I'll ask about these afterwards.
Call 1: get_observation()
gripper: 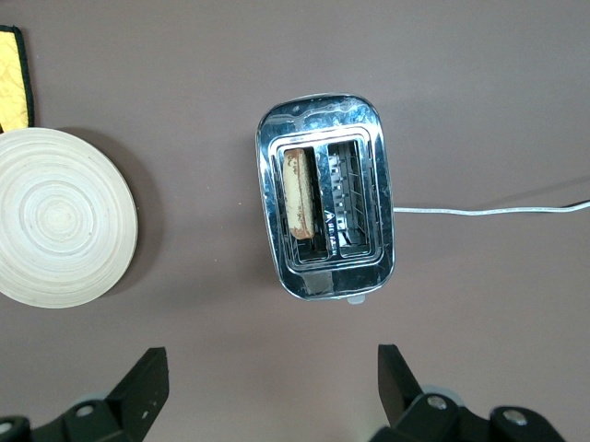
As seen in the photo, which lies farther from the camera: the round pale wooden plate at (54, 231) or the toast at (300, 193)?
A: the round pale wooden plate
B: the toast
A
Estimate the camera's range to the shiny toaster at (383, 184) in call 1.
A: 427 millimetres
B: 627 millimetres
A
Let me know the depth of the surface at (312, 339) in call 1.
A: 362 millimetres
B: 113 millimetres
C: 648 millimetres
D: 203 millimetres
C
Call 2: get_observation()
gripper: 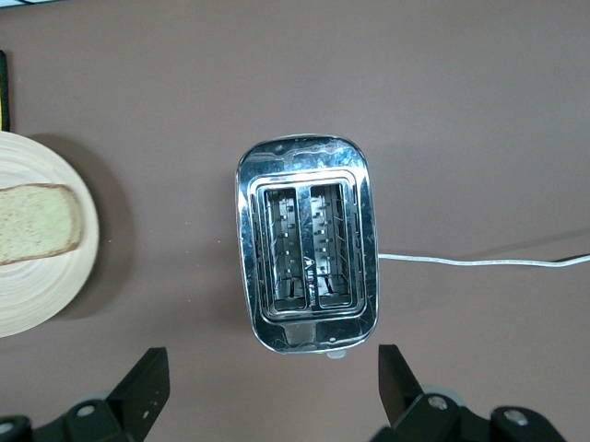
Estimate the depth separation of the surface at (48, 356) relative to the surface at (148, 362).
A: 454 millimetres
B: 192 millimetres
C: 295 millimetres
A
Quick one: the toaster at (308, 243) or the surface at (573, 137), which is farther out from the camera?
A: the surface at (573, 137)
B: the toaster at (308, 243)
A
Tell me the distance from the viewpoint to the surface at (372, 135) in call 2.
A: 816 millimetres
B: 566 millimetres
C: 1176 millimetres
B
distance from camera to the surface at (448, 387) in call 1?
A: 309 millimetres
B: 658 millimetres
B
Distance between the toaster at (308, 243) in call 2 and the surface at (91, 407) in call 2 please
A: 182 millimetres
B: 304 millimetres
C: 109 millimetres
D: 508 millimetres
B
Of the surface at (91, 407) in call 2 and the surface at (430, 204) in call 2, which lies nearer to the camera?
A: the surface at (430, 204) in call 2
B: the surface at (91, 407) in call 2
B
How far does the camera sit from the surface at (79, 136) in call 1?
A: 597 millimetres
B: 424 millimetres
A
